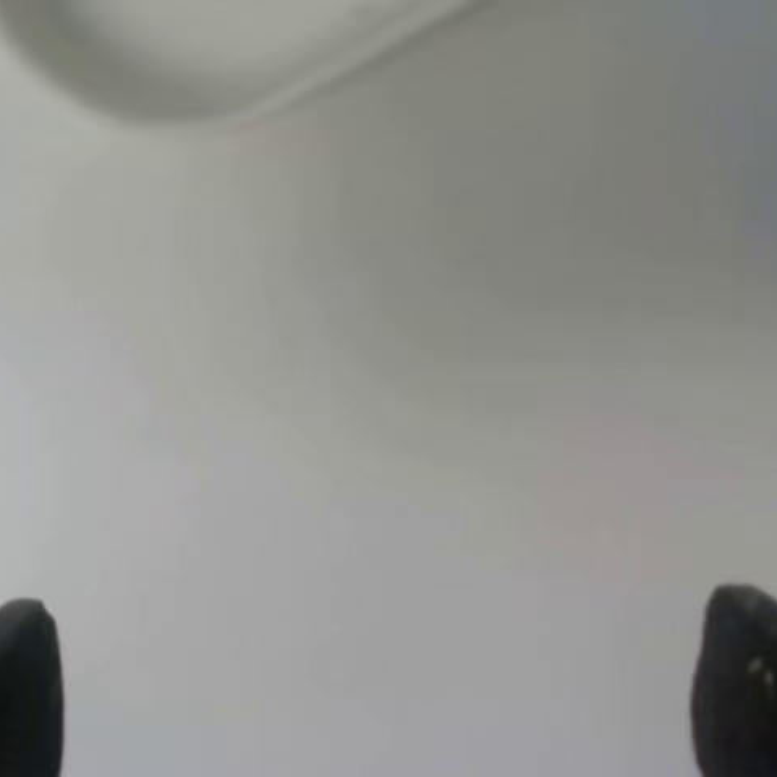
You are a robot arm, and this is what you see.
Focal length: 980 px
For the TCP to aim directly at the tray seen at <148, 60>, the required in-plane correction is 3.4 cm to the left and 6.3 cm up.
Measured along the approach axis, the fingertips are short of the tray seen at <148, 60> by 6.7 cm.
